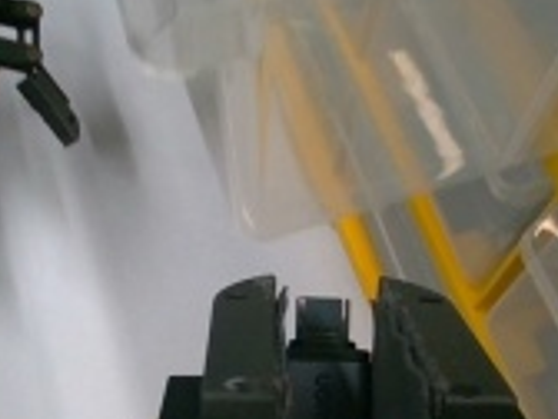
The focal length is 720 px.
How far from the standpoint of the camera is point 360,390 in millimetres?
88

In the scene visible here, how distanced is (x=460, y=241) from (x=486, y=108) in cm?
11.9

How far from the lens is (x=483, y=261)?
256 mm

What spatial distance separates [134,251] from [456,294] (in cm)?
19.9

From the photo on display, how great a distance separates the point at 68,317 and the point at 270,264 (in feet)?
0.378

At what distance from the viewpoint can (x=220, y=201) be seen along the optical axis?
42.6cm

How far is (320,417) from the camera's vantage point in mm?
87

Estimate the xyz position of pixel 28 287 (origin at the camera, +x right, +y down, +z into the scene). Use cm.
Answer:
(-13.9, 4.3, 39.3)

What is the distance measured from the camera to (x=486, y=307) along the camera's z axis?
0.264 metres

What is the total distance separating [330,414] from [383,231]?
0.777ft

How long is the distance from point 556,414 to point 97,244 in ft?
0.866

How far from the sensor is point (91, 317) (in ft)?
1.267

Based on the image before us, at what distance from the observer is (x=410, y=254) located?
30.6 centimetres

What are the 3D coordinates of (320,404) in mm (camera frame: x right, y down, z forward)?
(5, 24, 87)

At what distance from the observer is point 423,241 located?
0.295m

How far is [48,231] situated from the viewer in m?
0.411

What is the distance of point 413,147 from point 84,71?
0.347 metres

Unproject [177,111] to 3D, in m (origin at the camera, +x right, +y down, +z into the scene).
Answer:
(-0.063, -0.060, 0.456)
